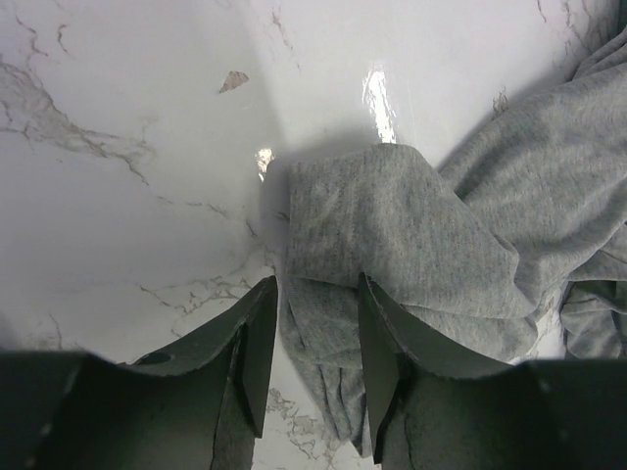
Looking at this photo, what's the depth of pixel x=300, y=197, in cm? 14.7 centimetres
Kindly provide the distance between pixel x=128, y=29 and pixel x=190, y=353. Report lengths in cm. 10.1 centimetres
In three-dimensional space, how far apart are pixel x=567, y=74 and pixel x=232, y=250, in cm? 23.1 centimetres
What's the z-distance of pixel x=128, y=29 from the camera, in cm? 11.6 centimetres
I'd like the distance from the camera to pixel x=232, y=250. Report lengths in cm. 15.4 centimetres
